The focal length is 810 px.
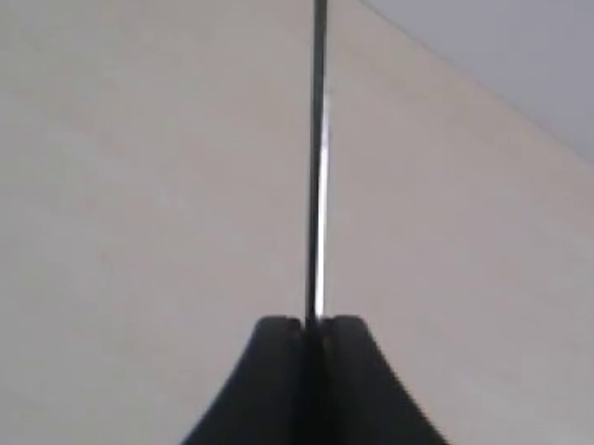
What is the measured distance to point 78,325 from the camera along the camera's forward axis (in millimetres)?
343

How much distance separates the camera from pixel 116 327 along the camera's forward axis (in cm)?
34.9

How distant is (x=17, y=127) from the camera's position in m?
0.353

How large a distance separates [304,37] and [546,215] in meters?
0.176

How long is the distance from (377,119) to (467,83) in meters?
0.073

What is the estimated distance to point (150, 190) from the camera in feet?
1.222

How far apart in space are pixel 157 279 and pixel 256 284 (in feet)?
0.155

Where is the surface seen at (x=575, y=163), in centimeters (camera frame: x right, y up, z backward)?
(17.0, 3.6, -49.6)

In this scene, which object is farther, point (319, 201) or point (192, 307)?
point (319, 201)

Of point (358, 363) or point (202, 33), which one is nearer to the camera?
point (358, 363)

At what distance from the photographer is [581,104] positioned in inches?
17.86

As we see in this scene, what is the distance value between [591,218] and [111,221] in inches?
11.37

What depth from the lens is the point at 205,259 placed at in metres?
0.375

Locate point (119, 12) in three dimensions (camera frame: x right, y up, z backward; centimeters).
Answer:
(-8.6, 10.2, -39.0)

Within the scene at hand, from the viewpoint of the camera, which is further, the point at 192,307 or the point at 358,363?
the point at 192,307

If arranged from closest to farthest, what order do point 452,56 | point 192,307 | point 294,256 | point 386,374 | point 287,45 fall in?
point 386,374 → point 192,307 → point 294,256 → point 287,45 → point 452,56

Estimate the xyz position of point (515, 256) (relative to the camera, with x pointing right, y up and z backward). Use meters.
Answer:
(0.122, -0.019, -0.455)

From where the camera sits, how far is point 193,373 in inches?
14.10

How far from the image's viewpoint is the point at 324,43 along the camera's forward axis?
433mm

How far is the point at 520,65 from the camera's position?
447 millimetres

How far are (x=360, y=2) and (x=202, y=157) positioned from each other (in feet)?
0.472

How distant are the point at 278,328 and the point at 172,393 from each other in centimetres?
25.2

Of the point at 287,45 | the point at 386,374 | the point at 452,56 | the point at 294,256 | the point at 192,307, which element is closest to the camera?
the point at 386,374
